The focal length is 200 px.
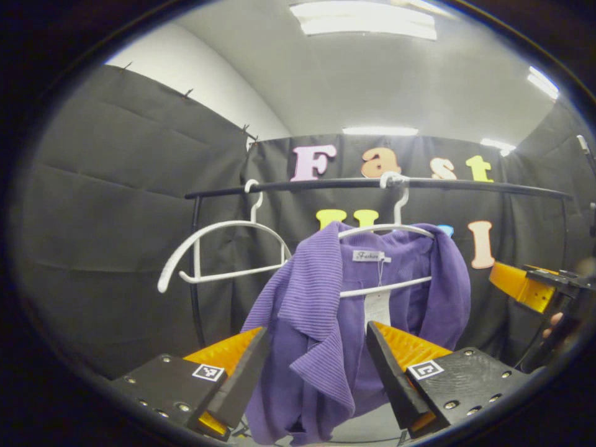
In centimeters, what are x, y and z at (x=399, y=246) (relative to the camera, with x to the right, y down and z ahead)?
(16.7, 4.2, 29.5)

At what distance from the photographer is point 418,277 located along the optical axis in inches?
11.31

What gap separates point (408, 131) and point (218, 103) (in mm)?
2525

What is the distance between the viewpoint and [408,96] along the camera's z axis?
1632 mm

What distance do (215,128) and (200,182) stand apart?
467 mm

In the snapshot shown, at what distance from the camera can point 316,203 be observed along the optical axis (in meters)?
1.11

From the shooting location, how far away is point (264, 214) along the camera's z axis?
3.901 feet

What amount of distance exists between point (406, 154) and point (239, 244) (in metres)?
1.18

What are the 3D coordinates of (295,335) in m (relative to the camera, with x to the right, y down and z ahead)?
(-0.005, 0.146, 0.195)

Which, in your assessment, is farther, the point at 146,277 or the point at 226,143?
the point at 226,143

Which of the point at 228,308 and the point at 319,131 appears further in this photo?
the point at 319,131

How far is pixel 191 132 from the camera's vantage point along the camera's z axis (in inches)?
37.41

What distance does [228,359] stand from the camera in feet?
0.28

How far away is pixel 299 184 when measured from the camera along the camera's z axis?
35.8 cm

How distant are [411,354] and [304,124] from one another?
3.15m

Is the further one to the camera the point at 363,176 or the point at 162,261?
the point at 363,176

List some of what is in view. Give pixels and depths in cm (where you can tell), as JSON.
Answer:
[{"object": "purple shirt", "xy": [311, 310], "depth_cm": 16.8}, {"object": "black rail", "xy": [472, 185], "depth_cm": 23.6}, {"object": "white hanger", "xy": [397, 223]}]

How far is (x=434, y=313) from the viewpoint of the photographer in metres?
0.25
